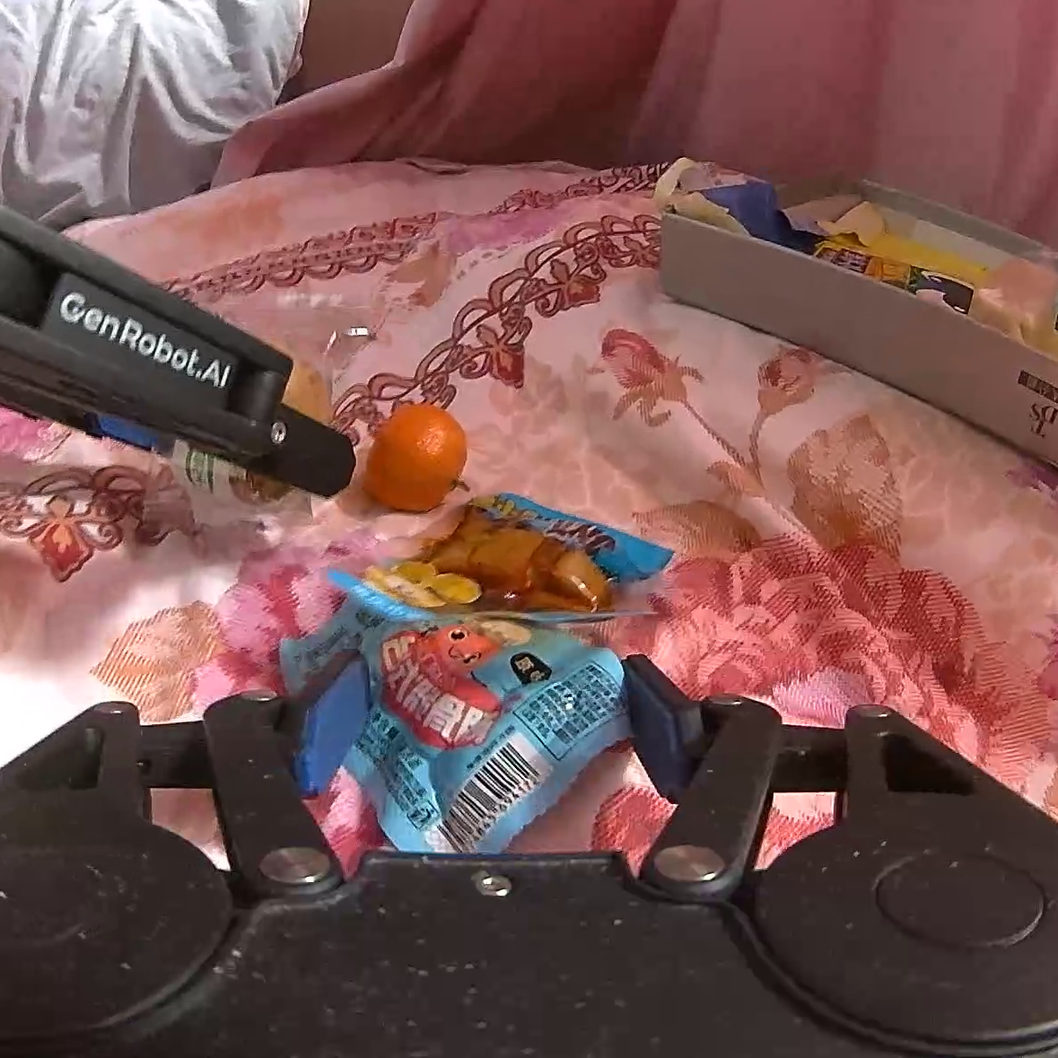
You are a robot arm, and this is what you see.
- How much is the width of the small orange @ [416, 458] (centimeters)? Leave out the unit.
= 3.1
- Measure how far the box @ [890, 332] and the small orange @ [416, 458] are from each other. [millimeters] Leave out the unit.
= 170
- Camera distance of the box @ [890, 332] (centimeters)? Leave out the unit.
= 19.8
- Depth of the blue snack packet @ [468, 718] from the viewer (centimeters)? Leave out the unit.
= 12.6
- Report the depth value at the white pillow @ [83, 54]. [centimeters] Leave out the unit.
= 39.6
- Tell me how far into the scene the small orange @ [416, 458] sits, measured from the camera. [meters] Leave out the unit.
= 0.214
